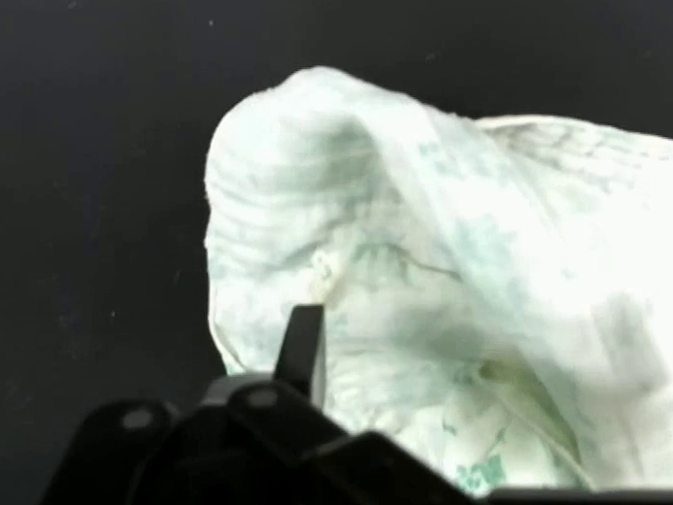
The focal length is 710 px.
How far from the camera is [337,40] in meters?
0.196

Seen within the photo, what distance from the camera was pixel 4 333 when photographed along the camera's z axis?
0.257 meters

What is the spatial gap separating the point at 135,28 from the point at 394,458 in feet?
0.510

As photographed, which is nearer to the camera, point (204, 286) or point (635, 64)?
point (635, 64)

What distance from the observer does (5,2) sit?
20.5cm

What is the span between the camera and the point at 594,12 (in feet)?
0.598

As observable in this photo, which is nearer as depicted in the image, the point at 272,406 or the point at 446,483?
the point at 446,483

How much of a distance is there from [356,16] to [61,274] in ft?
0.424

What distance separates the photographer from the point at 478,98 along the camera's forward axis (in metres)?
0.196

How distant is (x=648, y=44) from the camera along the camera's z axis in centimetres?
18.4

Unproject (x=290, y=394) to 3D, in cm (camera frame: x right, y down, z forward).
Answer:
(-0.7, 2.3, 11.7)

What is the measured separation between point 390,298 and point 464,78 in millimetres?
65

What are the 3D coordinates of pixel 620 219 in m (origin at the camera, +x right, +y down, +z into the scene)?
(0.076, -0.009, 0.187)

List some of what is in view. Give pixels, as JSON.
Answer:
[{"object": "towel", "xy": [562, 239]}]

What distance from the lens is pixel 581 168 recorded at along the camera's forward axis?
19.3cm

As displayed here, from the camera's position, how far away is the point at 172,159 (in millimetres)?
218

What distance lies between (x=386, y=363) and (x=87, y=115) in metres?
0.114

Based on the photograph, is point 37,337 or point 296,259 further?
point 37,337
